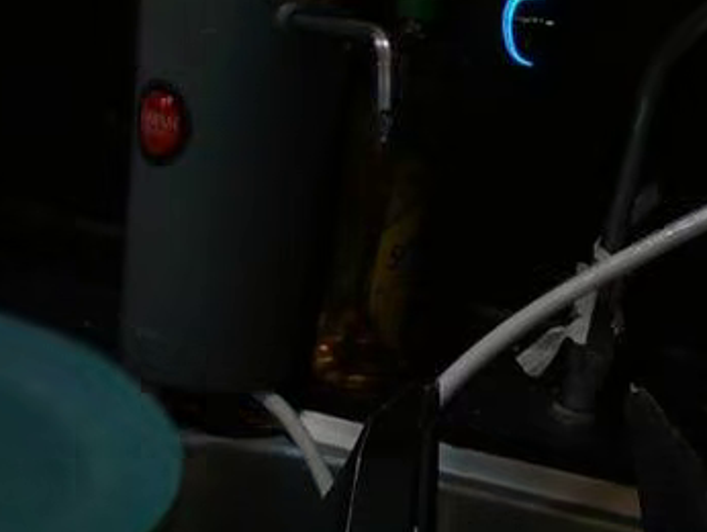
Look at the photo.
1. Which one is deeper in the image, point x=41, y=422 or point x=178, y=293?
point x=178, y=293
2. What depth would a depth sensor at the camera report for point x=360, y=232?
51.1 cm
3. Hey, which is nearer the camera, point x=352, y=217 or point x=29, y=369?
point x=29, y=369
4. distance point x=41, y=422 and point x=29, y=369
4.2 cm
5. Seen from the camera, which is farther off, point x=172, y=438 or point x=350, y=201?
point x=350, y=201
